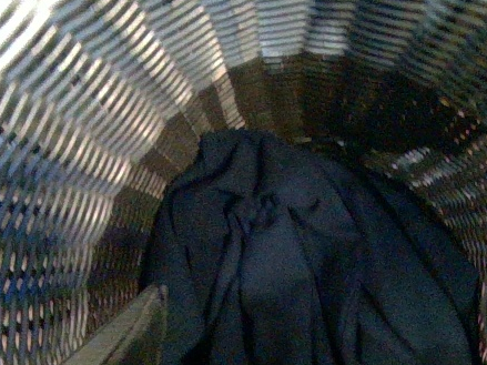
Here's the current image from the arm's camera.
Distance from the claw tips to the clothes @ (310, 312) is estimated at 20.7 centimeters.
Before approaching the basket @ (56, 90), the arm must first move 11.9 centimeters to the left and 0.5 centimeters up.
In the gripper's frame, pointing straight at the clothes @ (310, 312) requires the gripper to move down.
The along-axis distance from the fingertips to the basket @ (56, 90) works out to 14.1 centimeters.
